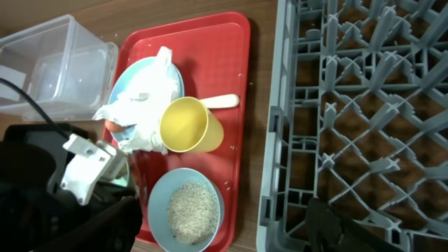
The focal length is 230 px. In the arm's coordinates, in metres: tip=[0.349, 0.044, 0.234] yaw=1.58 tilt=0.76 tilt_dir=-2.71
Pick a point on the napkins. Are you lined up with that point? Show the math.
Napkins: at (143, 105)
Where the gripper would land, going straight down: (278, 194)
Offset right in the image ≈ -0.225 m
Offset up in the image ≈ 0.140 m
Image right, in the arm's axes = (cos(yaw), sin(yaw)) = (cos(1.58), sin(1.58)) = (-0.009, 1.000)
Image up, in the arm's axes = (-sin(yaw), cos(yaw)) = (-1.000, -0.009)
Move = offset right × image right + offset up × image up = -0.225 × (-0.009, 1.000) + 0.140 × (-1.000, -0.009) = (-0.138, -0.226) m
Target = tip + move = (0.349, 0.044) + (-0.138, -0.226) = (0.211, -0.182) m
Length of the move = √((-0.138)² + (-0.226)²) = 0.265 m
Lined up (within 0.02 m)? 0.265 ≥ 0.02, so no
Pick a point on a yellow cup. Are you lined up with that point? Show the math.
Yellow cup: at (190, 126)
Where the gripper would land, going straight down: (278, 194)
Offset right in the image ≈ -0.139 m
Offset up in the image ≈ 0.098 m
Image right, in the arm's axes = (cos(yaw), sin(yaw)) = (cos(1.58), sin(1.58)) = (-0.009, 1.000)
Image up, in the arm's axes = (-sin(yaw), cos(yaw)) = (-1.000, -0.009)
Move = offset right × image right + offset up × image up = -0.139 × (-0.009, 1.000) + 0.098 × (-1.000, -0.009) = (-0.097, -0.140) m
Target = tip + move = (0.349, 0.044) + (-0.097, -0.140) = (0.252, -0.096) m
Length of the move = √((-0.097)² + (-0.140)²) = 0.170 m
Lined up (within 0.02 m)? 0.170 ≥ 0.02, so no
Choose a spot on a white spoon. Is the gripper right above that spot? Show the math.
White spoon: at (224, 102)
Where the gripper would land, going straight down: (278, 194)
Offset right in the image ≈ -0.089 m
Offset up in the image ≈ 0.139 m
Image right, in the arm's axes = (cos(yaw), sin(yaw)) = (cos(1.58), sin(1.58)) = (-0.009, 1.000)
Image up, in the arm's axes = (-sin(yaw), cos(yaw)) = (-1.000, -0.009)
Move = offset right × image right + offset up × image up = -0.089 × (-0.009, 1.000) + 0.139 × (-1.000, -0.009) = (-0.138, -0.090) m
Target = tip + move = (0.349, 0.044) + (-0.138, -0.090) = (0.211, -0.046) m
Length of the move = √((-0.138)² + (-0.090)²) = 0.165 m
Lined up (within 0.02 m)? 0.165 ≥ 0.02, so no
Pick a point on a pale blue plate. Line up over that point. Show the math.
Pale blue plate: at (127, 79)
Where the gripper would land, going straight down: (278, 194)
Offset right in the image ≈ -0.306 m
Offset up in the image ≈ 0.220 m
Image right, in the arm's axes = (cos(yaw), sin(yaw)) = (cos(1.58), sin(1.58)) = (-0.009, 1.000)
Image up, in the arm's axes = (-sin(yaw), cos(yaw)) = (-1.000, -0.009)
Move = offset right × image right + offset up × image up = -0.306 × (-0.009, 1.000) + 0.220 × (-1.000, -0.009) = (-0.217, -0.308) m
Target = tip + move = (0.349, 0.044) + (-0.217, -0.308) = (0.132, -0.264) m
Length of the move = √((-0.217)² + (-0.308)²) = 0.377 m
Lined up before the move (within 0.02 m)? 0.377 ≥ 0.02, so no
